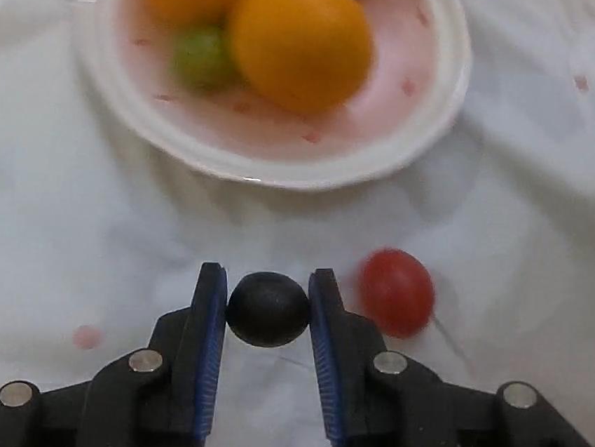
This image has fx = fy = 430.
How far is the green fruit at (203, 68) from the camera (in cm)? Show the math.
True span ≈ 3.3 cm
Endpoints: (191, 28), (211, 90)
Span in the image = √((211 − 191)² + (90 − 28)²) = 65 px
Depth = focal length × true span ÷ span in the image = 430 × 3.3 ÷ 65 = 21.8 cm
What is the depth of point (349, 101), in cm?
21.9
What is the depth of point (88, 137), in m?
0.195
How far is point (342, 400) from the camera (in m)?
0.071
